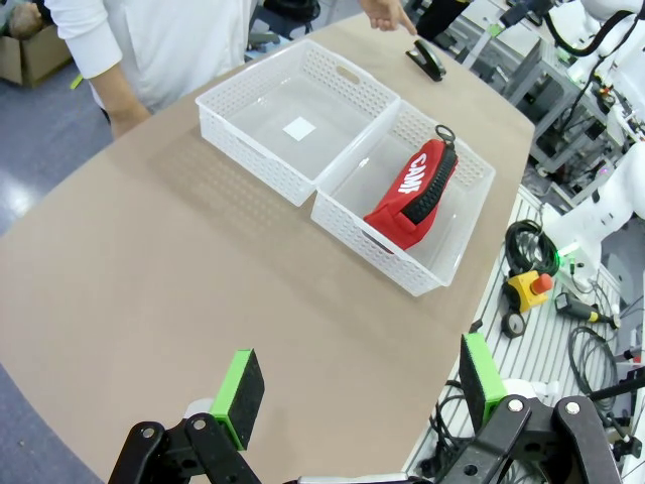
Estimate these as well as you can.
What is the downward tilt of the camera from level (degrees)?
57 degrees.
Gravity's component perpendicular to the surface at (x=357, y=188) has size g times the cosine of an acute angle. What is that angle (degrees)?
0 degrees.
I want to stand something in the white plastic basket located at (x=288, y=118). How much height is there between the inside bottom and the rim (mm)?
73 mm.
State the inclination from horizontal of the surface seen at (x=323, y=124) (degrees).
0 degrees.
